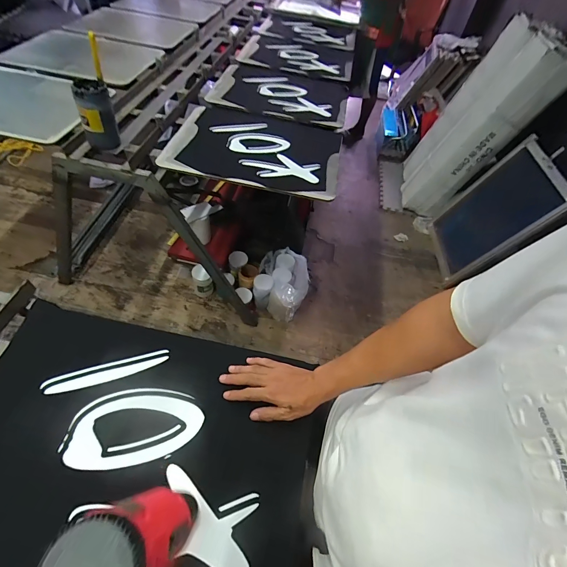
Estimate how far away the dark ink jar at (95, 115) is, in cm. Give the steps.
Edge pixels: (87, 79), (106, 151)
Physical size ~ 22.6 cm
Size in the image = sqrt((106 - 87)**2 + (151 - 79)**2) = 74 px
Focal length ~ 320 px
Depth = focal length * physical size / size in the image = 320 * 22.6 / 74 = 97.7 cm
